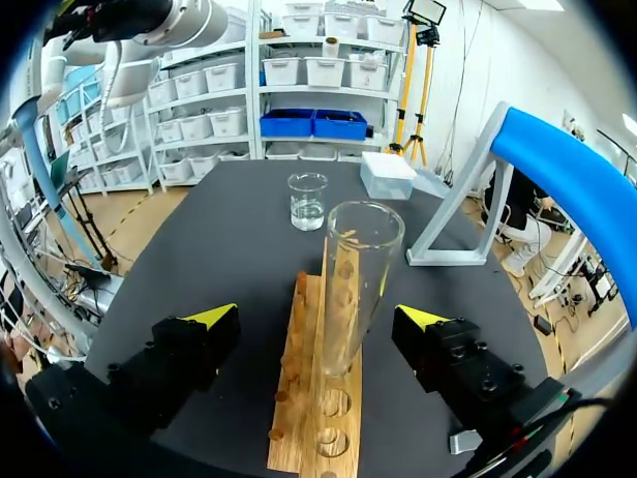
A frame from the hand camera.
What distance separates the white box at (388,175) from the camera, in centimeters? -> 43.0 cm
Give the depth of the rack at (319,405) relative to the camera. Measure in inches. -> 6.4 in
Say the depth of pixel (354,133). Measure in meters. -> 1.537 m
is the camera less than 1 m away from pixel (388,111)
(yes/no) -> no
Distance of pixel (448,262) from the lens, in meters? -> 0.315 m
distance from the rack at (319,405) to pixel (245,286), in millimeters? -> 183 mm
